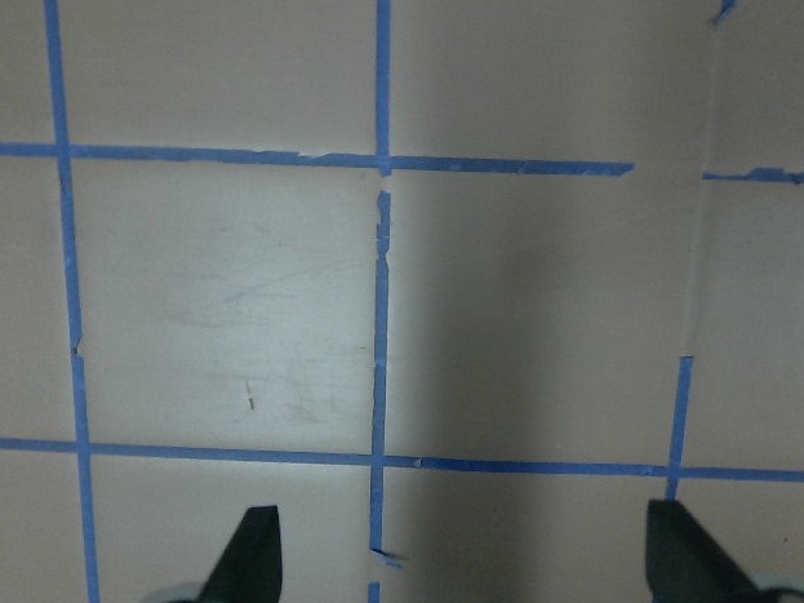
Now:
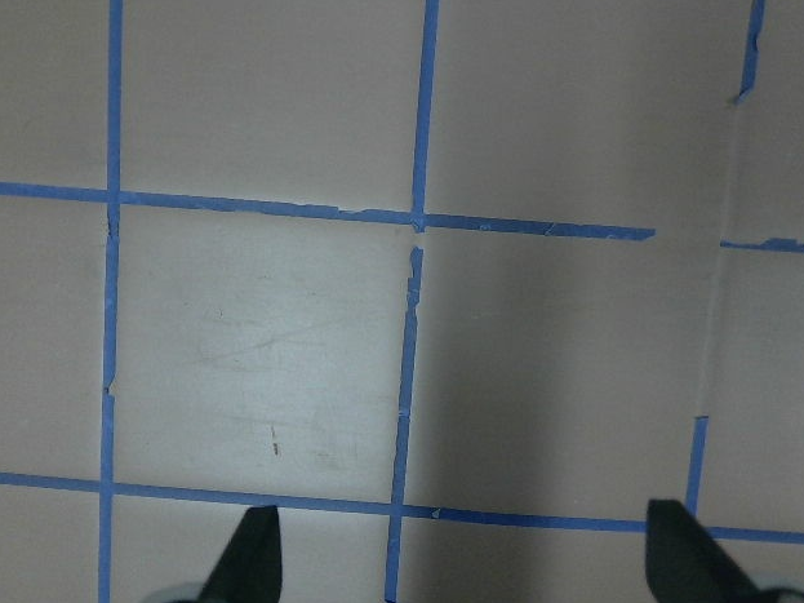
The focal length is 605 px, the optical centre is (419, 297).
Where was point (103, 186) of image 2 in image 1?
[51, 140]
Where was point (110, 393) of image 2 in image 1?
[78, 353]
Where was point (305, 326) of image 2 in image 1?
[272, 278]
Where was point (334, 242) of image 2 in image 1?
[298, 189]
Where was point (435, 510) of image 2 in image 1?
[417, 460]
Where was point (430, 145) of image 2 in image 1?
[393, 81]
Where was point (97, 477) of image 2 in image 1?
[73, 438]
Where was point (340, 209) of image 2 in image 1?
[300, 155]
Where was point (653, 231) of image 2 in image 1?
[632, 166]
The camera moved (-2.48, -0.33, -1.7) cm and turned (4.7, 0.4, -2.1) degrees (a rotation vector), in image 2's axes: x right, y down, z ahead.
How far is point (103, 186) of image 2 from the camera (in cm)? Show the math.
In image 1: (51, 140)
Lens distortion: small
With the camera's turn undone = (51, 140) rotated by (-4.7, -0.4, 2.1) degrees = (57, 178)
Disparity in x = 57 - 103 = -46 px
Pixels from centre = 57 - 419 = -362 px
Depth = (focal length * move right - pixels from centre * move ahead) / disparity = (605 * (-2.48) - (-362) * (-1.7)) / (-46) = (-1500.4 - 615.4) / (-46) = -2115.8 / (-46) = 46.0 cm
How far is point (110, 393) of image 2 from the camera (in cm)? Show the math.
In image 1: (78, 353)
Lens distortion: small
With the camera's turn undone = (78, 353) rotated by (-4.7, -0.4, 2.1) degrees = (66, 391)
Disparity in x = 66 - 110 = -44 px
Pixels from centre = 66 - 419 = -353 px
Depth = (focal length * move right - pixels from centre * move ahead) / disparity = (605 * (-2.48) - (-353) * (-1.7)) / (-44) = (-1500.4 - 600.1) / (-44) = -2100.5 / (-44) = 47.7 cm
